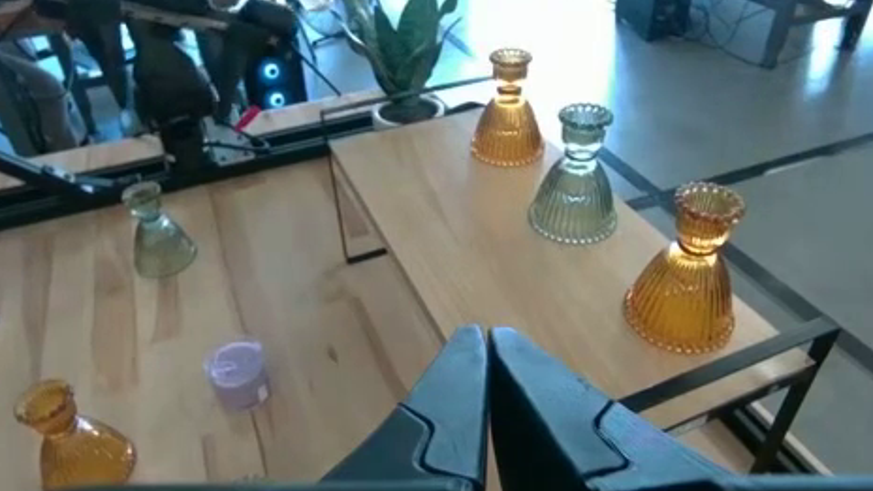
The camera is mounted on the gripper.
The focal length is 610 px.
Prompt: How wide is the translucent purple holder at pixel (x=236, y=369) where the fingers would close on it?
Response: 45 mm

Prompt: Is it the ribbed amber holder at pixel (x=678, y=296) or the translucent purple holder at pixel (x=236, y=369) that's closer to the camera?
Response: the ribbed amber holder

